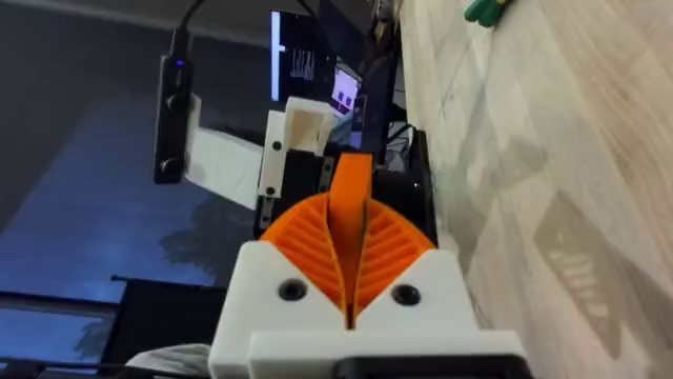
<question>Let me know the depth of point (188, 312).</question>
<answer>It's roughly 5.8 ft from the lens.</answer>
<question>Camera distance of point (169, 280)?</question>
<answer>7.4 ft or so.</answer>
<question>Point (143, 275) or point (144, 297), farther from camera?</question>
<answer>That would be point (143, 275).</answer>
